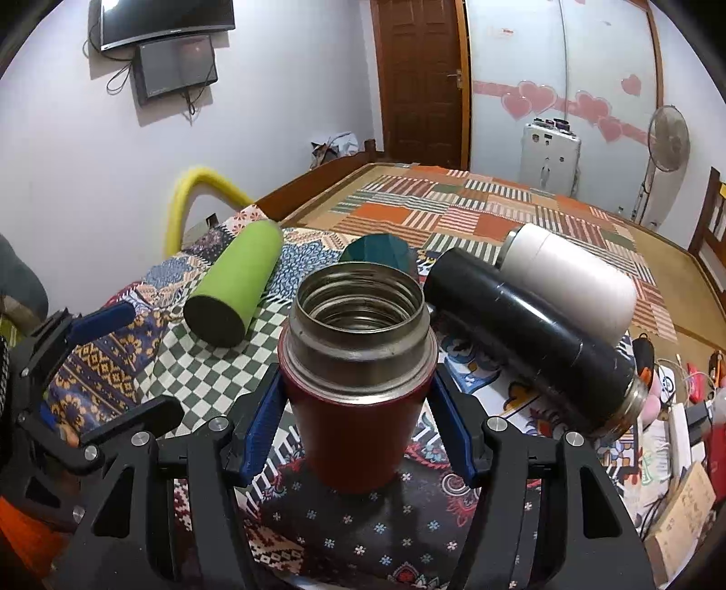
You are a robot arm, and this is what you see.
the white flask near [572, 277] ↔ the point at [460, 227] distance:
621 mm
farthest of the point at [447, 243] and the point at [516, 120]:
the point at [516, 120]
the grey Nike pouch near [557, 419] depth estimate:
not in the image
the point at [438, 113] vs the point at [557, 324] depth delta:
1896 mm
